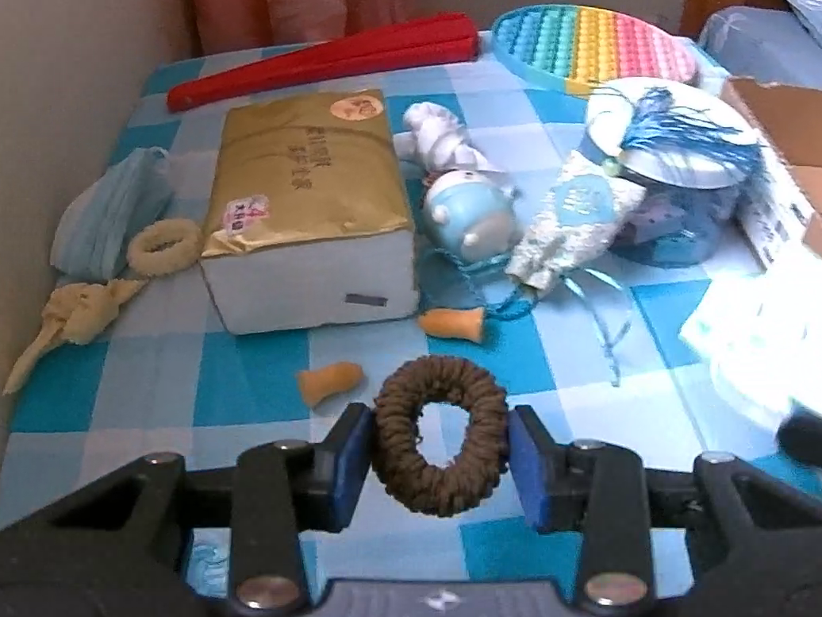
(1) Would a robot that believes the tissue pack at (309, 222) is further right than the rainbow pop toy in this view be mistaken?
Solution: yes
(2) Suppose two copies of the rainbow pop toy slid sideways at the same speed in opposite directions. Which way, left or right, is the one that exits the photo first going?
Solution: right
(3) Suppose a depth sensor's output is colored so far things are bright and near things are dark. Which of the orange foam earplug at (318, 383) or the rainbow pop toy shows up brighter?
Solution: the rainbow pop toy
